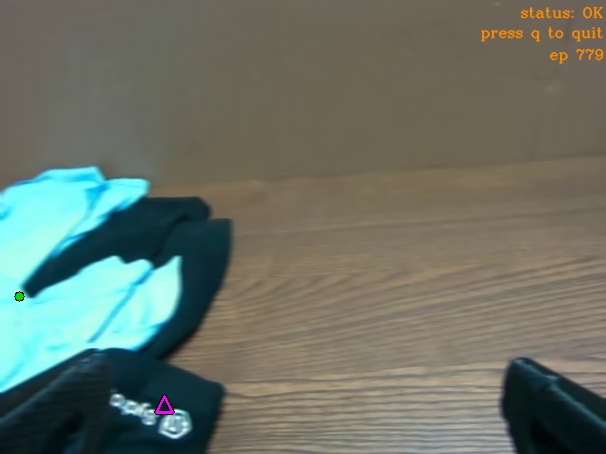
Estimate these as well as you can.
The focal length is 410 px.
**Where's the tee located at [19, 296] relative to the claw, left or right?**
left

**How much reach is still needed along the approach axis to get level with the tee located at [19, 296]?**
0.24m

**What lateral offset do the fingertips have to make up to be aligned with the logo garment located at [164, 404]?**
0.09m left

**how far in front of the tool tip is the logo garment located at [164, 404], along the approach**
0.11m

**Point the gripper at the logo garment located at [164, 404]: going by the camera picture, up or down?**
down

